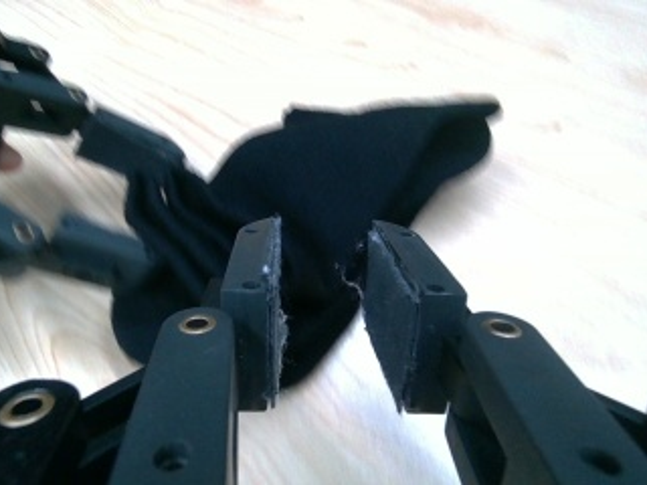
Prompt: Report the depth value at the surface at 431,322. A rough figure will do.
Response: 0.07m.

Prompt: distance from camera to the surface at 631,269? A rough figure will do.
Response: 0.18m.

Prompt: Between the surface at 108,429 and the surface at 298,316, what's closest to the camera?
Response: The surface at 108,429.

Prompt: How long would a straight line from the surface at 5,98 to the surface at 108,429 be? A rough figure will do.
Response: 0.14m.

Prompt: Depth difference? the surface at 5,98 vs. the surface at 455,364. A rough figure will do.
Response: 0.07m.

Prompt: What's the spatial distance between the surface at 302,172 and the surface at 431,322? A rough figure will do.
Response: 0.09m.

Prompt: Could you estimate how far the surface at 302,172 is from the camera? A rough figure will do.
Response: 0.16m.

